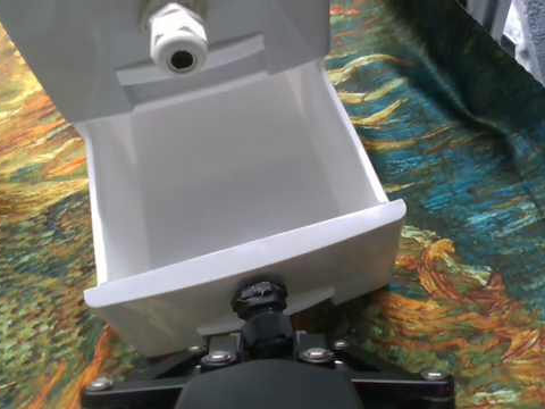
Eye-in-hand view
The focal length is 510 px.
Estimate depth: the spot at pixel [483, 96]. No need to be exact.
Around 0.41 meters.
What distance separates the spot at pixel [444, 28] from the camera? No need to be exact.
Around 0.42 meters.
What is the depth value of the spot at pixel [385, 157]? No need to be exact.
Around 0.41 meters.
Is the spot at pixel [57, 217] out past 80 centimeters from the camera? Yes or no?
No.
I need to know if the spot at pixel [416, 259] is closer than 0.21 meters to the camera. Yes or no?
No.
